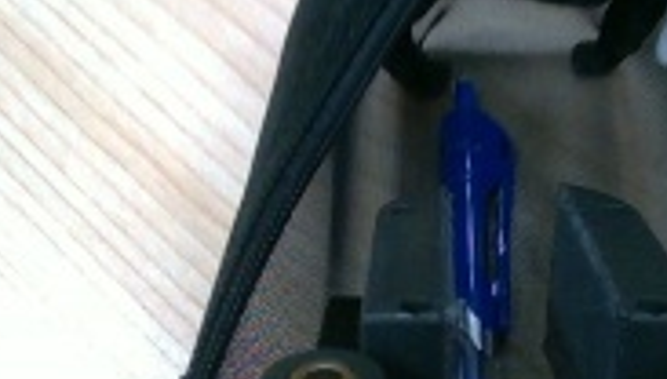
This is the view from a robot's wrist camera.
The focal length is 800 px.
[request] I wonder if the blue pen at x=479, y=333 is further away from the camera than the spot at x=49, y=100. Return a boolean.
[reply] false
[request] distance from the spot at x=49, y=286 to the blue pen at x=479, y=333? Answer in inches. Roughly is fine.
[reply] about 4 inches
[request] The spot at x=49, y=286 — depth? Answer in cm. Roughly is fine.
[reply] about 19 centimeters
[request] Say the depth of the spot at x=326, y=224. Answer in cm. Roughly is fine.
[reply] about 18 centimeters
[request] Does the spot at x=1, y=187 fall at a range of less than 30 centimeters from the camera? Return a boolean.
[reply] true
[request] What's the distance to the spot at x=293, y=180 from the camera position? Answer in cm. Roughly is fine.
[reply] about 10 centimeters
